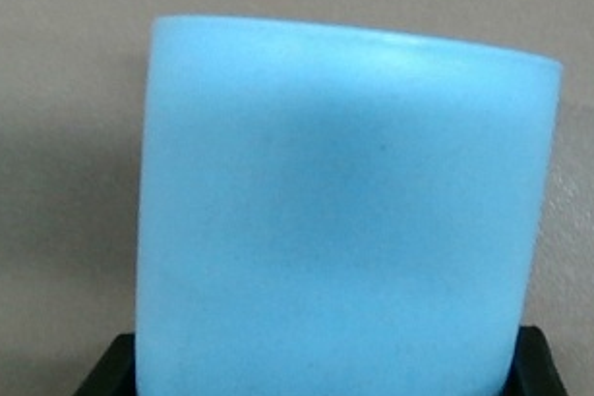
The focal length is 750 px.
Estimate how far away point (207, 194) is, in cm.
11.5
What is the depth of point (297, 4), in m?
0.192
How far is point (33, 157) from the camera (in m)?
0.184
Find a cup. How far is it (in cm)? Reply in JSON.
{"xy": [343, 192], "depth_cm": 11.0}
